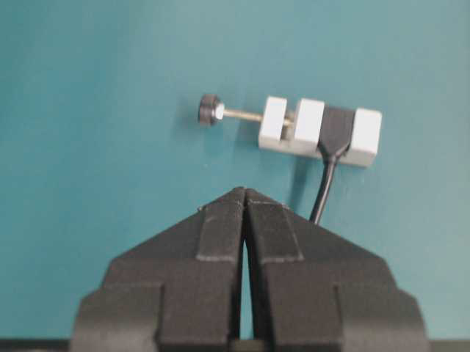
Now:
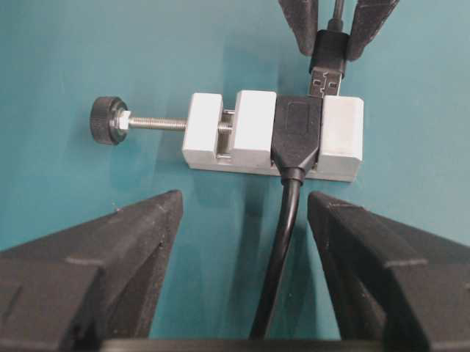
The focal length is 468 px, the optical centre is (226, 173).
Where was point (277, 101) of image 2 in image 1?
[325, 109]
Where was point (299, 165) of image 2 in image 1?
[336, 153]
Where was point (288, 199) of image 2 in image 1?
[327, 175]
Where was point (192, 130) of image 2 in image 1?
[266, 124]
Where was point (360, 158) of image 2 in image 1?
[375, 152]
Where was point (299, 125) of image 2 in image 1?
[338, 126]
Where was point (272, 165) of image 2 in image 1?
[316, 151]
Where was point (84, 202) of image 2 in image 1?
[185, 163]
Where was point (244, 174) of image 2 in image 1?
[295, 154]
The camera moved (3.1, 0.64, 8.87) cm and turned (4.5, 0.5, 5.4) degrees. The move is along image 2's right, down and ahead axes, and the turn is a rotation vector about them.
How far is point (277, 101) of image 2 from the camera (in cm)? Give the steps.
Same point in image 1: (325, 109)
Lens distortion: small
With the camera's turn undone = (325, 109) rotated by (-4.5, -0.5, -5.4) degrees = (315, 137)
Disparity in x = 315 - 277 = 38 px
Pixels from centre = 315 - 226 = 89 px
Depth = (focal length * move right - pixels from centre * move ahead) / disparity = (468 * 3.1 - 89 * 8.87) / 38 = (1450.8 - 789.43) / 38 = 661.37 / 38 = 17.4 cm
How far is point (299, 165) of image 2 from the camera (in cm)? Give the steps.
Same point in image 1: (336, 153)
Lens distortion: small
With the camera's turn undone = (336, 153) rotated by (-4.5, -0.5, -5.4) degrees = (331, 180)
Disparity in x = 331 - 299 = 32 px
Pixels from centre = 331 - 226 = 105 px
Depth = (focal length * move right - pixels from centre * move ahead) / disparity = (468 * 3.1 - 105 * 8.87) / 32 = (1450.8 - 931.35) / 32 = 519.45 / 32 = 16.2 cm
